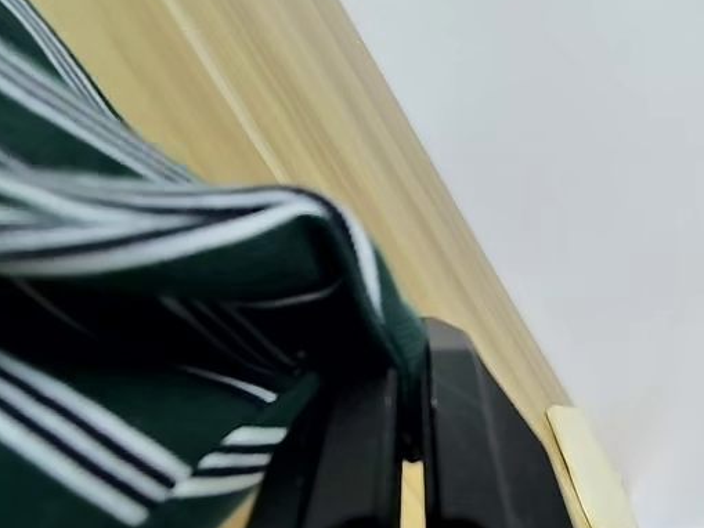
From this vantage point, how far off is the surface at column 79, row 516, in cm? A rough figure will do.
Answer: The depth is 7 centimetres.
More than 100 centimetres between the camera and the surface at column 647, row 221?
Answer: No.
What is the depth value of the surface at column 522, row 68, in cm? A rough figure will do.
Answer: Around 49 centimetres.
Which is closer: the surface at column 657, row 331, the surface at column 530, row 18?
Answer: The closer one is the surface at column 530, row 18.
Range to the surface at column 689, row 152, in cm? A rough figure will do.
Answer: Its depth is about 48 centimetres.
Quick one: depth of the surface at column 618, row 101, in cm? A rough figure will do.
Answer: It's roughly 48 centimetres from the lens.
